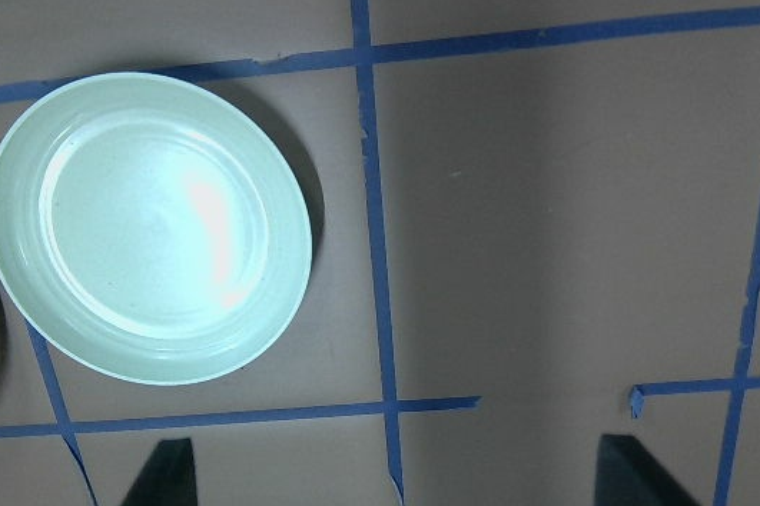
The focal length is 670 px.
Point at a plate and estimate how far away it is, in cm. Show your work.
Position in the image: (149, 220)
Opposite edges: (29, 110), (267, 347)
Size in the image = √((267 − 29)² + (347 − 110)²) = 336 px
Real size ≈ 19.5 cm
Distance from the camera = focal length × real size / size in the image = 670 × 19.5 / 336 = 38.9 cm
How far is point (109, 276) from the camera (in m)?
0.429
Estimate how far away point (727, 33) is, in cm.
36.7
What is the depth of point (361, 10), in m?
0.369
